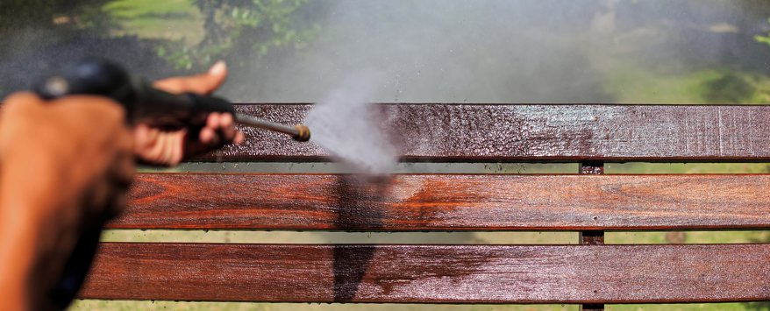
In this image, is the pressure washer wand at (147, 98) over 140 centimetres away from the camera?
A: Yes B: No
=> B
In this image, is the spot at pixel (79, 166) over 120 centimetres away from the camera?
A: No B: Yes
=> A
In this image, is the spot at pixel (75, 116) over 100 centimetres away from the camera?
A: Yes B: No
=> B
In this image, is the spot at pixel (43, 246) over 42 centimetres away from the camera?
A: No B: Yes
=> B
